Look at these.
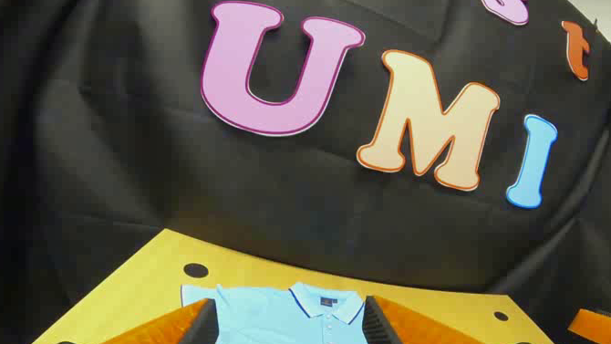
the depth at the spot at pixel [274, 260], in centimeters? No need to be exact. It's about 64 centimetres away.
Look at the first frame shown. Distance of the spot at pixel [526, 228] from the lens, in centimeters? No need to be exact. The depth is 61 centimetres.
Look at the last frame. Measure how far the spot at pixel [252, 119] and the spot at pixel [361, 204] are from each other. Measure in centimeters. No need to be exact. Approximately 30 centimetres.
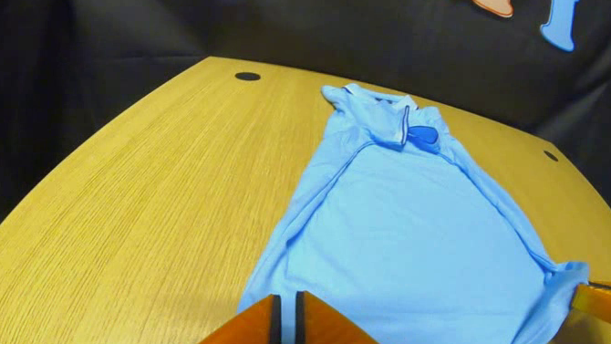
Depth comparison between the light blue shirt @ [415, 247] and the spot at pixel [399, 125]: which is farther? It's the spot at pixel [399, 125].
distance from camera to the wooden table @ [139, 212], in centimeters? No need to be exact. Somewhere near 23 centimetres.
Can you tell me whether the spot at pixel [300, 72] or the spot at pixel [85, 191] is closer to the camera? It looks like the spot at pixel [85, 191] is nearer.
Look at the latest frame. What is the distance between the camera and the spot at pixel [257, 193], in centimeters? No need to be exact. Looks like 28 centimetres.
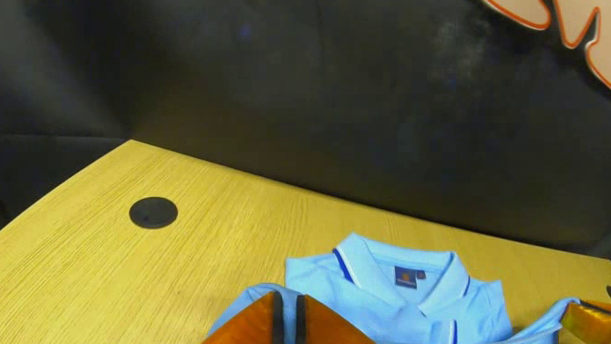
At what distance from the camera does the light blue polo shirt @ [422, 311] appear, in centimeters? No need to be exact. It's roughly 22 centimetres from the lens.
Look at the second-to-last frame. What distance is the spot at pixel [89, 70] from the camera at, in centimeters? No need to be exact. Roughly 57 centimetres.
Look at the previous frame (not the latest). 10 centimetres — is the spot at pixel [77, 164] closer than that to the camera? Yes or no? No
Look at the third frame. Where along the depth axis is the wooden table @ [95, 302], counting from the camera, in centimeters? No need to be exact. Approximately 15 centimetres.
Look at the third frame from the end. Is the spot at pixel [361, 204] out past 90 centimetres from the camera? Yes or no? No
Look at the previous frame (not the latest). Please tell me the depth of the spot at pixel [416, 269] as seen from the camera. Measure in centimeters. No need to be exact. Its depth is about 23 centimetres.
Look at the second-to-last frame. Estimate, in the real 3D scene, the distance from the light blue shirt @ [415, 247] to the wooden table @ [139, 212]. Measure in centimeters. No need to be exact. Roughly 26 centimetres.
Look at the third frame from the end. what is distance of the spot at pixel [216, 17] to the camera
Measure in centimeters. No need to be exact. Maybe 51 centimetres.
